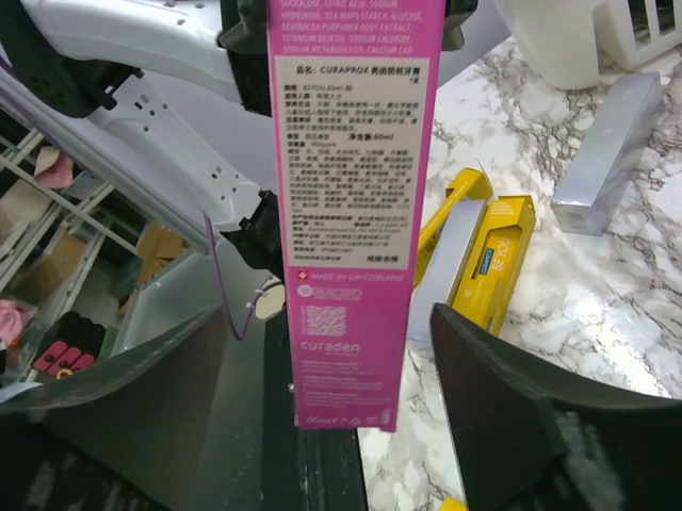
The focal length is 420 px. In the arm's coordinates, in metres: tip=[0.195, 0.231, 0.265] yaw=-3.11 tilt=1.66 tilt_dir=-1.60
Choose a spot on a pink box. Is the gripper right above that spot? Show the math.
Pink box: at (354, 63)
Going straight down, the gripper lands at: (536, 496)
Offset right in the picture ≈ 0.054 m (measured in the arm's xy plane; from this camera angle, the point appears left of the landing spot)
Offset up in the picture ≈ 0.002 m
Picture right, in the arm's axes = (cos(yaw), sin(yaw)) = (cos(-3.11), sin(-3.11)) = (-1.000, -0.032)
Picture up, in the arm's axes = (-sin(yaw), cos(yaw)) = (0.032, -1.000)
Move = offset right · picture right + offset up · picture up = 0.054 · (-1.000, -0.032) + 0.002 · (0.032, -1.000) = (-0.054, -0.004) m
Goal = tip + move = (0.195, 0.231) + (-0.054, -0.004) = (0.141, 0.227) m
Distance to move = √((-0.054)² + (-0.004)²) = 0.054 m
Lined up (within 0.02 m)? 0.054 ≥ 0.02, so no
